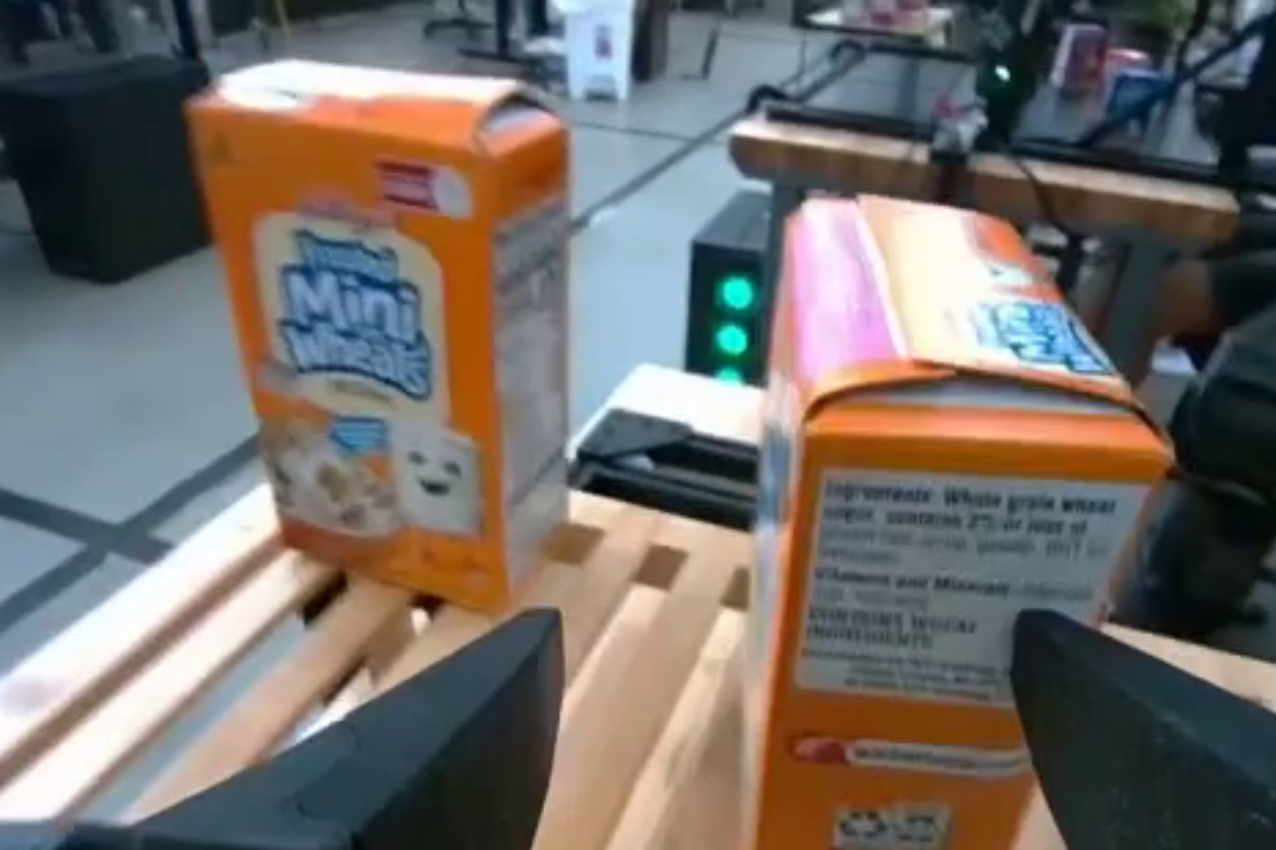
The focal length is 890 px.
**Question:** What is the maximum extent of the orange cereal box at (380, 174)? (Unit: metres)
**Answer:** Probably 0.127 m.

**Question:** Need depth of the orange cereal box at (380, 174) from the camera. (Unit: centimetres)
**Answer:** About 18.3 cm.

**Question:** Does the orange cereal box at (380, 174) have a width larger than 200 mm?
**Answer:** Nope.

